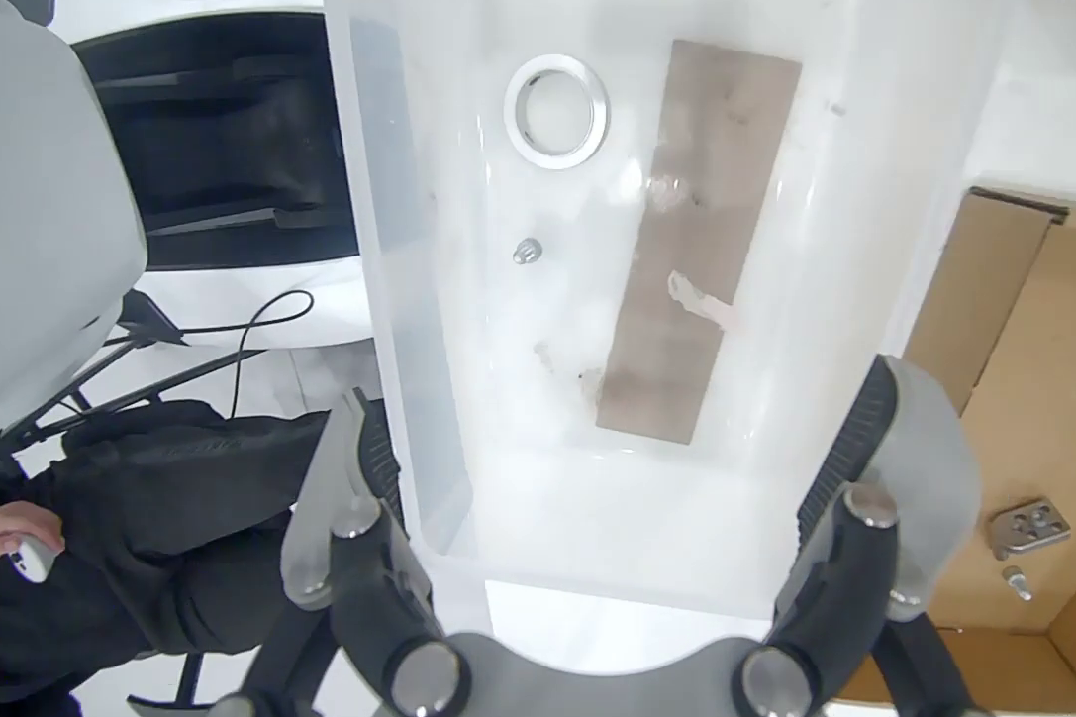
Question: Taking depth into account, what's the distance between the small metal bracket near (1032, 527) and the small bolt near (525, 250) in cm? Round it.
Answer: 36 centimetres

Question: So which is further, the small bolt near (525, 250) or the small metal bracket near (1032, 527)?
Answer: the small metal bracket

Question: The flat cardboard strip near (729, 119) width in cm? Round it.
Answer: 6 centimetres

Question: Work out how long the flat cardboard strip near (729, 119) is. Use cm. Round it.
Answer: 21 centimetres

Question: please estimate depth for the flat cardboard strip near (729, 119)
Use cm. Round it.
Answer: 22 centimetres

